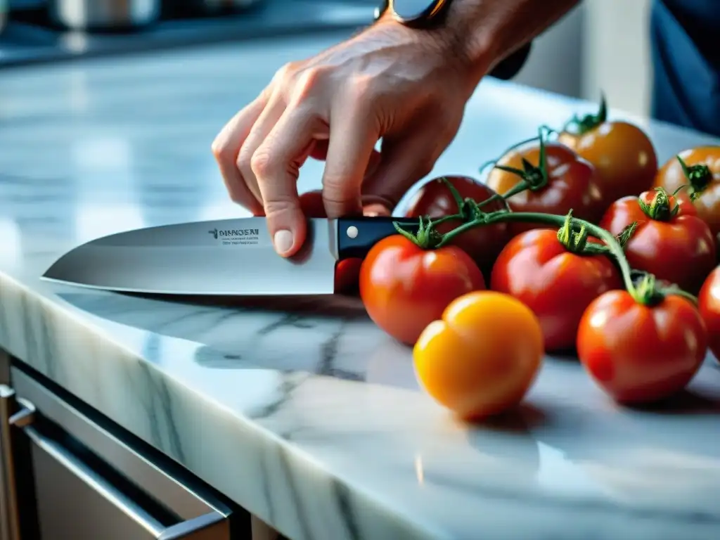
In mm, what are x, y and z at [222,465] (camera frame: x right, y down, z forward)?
(-96, 136, 726)

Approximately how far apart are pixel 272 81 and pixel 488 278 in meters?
0.30

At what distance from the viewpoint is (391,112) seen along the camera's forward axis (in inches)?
37.9

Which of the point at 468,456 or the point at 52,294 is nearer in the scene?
the point at 468,456

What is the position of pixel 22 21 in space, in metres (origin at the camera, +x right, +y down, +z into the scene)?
(-0.73, -0.53, 2.24)

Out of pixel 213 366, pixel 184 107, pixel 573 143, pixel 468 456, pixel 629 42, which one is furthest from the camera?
pixel 629 42

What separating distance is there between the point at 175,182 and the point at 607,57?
205cm

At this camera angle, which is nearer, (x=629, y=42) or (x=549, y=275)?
(x=549, y=275)

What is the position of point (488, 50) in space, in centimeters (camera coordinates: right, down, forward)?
(14, -23, 110)

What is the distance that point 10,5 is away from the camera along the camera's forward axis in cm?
222

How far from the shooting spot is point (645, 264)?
31.9 inches

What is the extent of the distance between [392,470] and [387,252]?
208mm

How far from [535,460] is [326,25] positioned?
1.75 metres

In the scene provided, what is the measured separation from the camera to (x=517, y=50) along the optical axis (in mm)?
1324

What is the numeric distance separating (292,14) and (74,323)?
1.61 meters

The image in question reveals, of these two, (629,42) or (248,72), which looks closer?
(248,72)

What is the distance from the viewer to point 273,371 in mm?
773

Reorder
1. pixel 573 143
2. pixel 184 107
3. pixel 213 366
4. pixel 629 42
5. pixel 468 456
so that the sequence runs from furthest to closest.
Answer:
1. pixel 629 42
2. pixel 184 107
3. pixel 573 143
4. pixel 213 366
5. pixel 468 456

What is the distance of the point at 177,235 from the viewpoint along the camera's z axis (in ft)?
2.97

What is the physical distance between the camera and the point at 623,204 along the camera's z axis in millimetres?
864

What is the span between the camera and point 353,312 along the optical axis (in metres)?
0.90

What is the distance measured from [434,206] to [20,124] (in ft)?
2.72

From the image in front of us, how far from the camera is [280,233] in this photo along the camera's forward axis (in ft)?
2.89
